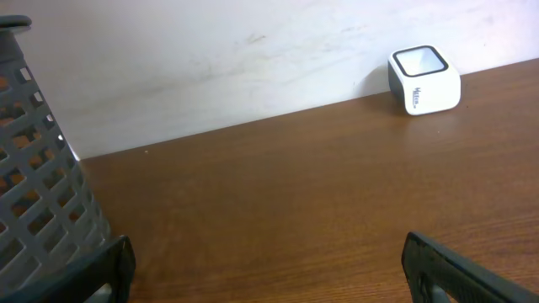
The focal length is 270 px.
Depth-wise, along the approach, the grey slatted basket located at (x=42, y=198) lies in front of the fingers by 5.3 inches.
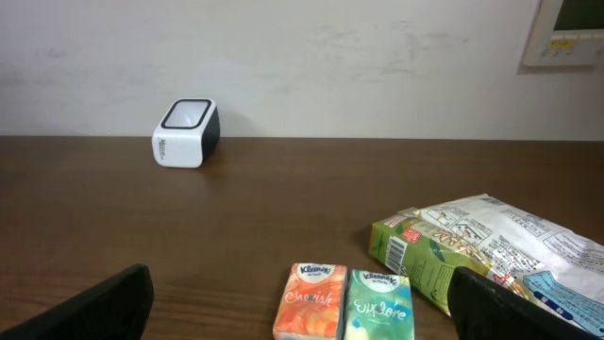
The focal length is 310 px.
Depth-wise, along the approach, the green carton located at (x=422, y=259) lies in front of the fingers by 5.6 inches.
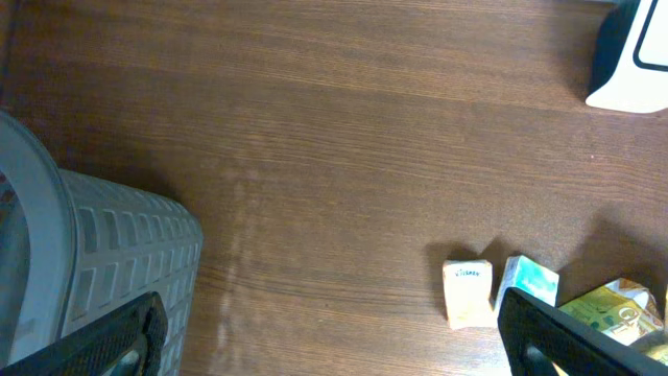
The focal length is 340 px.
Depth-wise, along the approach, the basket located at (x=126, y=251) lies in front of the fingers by 5.0 inches.
